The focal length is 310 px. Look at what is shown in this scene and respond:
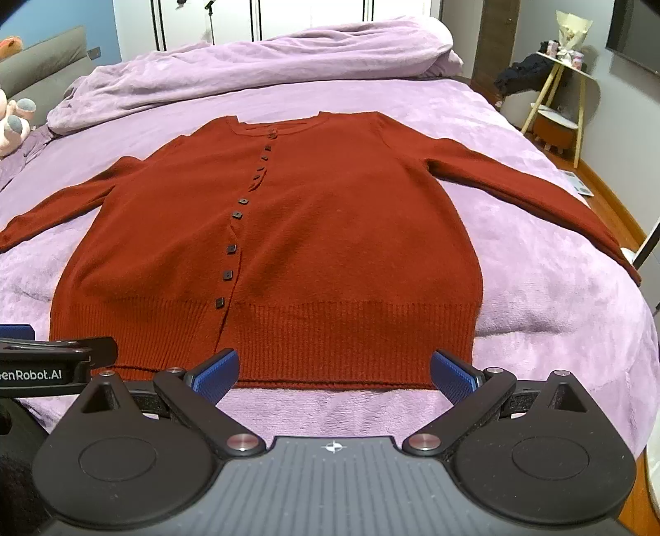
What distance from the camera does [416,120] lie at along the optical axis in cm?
52.8

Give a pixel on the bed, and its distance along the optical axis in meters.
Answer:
(556,297), 0.244 meters

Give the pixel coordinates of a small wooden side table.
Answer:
(581, 117)

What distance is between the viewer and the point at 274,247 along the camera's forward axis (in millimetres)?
281

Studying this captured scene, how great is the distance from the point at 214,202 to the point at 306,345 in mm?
217

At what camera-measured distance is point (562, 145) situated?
1.57 m

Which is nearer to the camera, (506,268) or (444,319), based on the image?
(444,319)

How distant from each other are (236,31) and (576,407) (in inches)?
98.53

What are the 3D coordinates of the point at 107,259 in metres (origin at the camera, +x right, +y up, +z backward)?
(-0.259, 0.024, -0.281)

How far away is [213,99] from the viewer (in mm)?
698

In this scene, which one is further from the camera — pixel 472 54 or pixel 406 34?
pixel 472 54

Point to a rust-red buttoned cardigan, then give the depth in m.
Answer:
(313,230), 0.294 m

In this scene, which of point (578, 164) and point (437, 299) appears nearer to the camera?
point (437, 299)

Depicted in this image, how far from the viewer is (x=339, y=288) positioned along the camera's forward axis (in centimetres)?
25.7

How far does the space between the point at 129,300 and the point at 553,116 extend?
2290 mm

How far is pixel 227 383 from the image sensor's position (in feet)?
0.37

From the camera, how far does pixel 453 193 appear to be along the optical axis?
0.35 metres

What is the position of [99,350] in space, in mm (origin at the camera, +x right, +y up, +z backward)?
(-135, -41, -136)

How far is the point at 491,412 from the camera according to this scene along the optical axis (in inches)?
2.69

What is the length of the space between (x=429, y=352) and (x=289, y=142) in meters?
0.39
